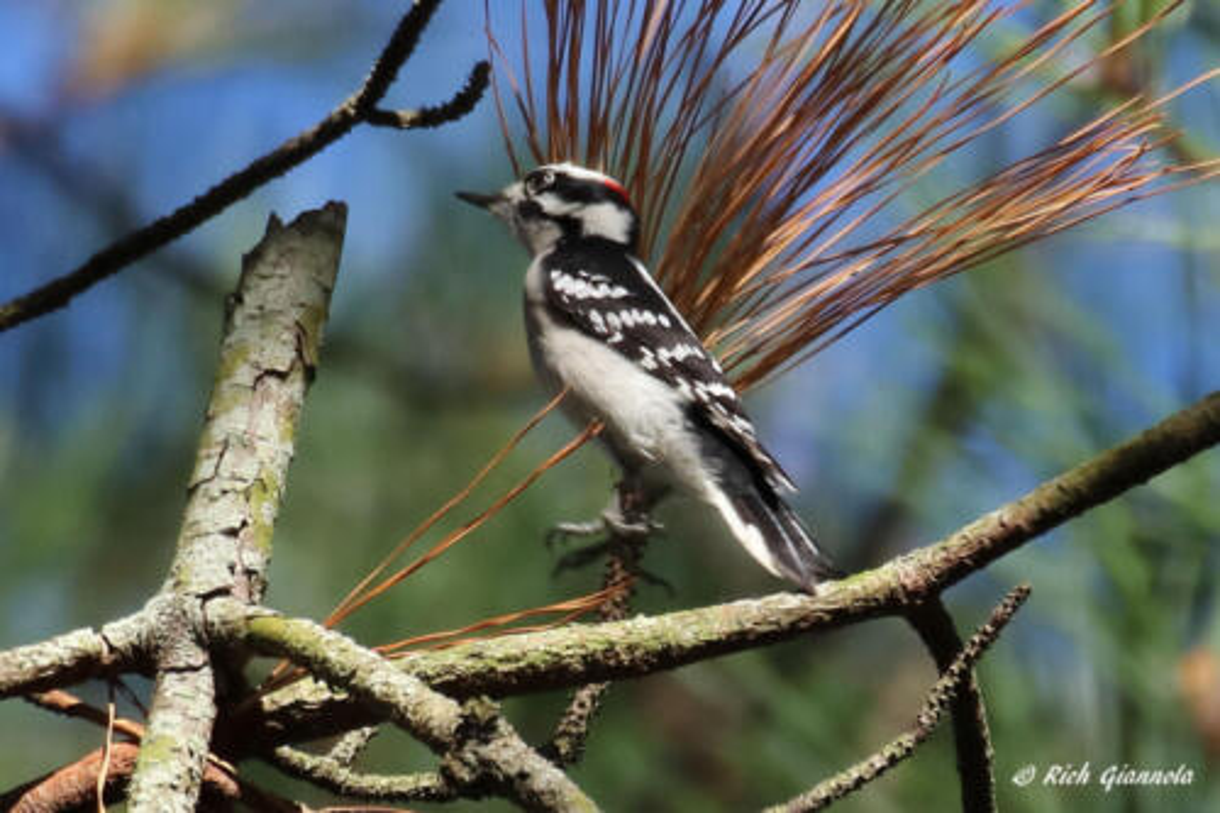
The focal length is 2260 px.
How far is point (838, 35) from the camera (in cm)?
69.1
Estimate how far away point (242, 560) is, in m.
0.61
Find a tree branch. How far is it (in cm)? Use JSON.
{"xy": [233, 491], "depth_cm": 62.8}
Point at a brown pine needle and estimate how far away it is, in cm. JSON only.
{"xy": [474, 521], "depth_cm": 64.1}
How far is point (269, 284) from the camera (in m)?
0.68
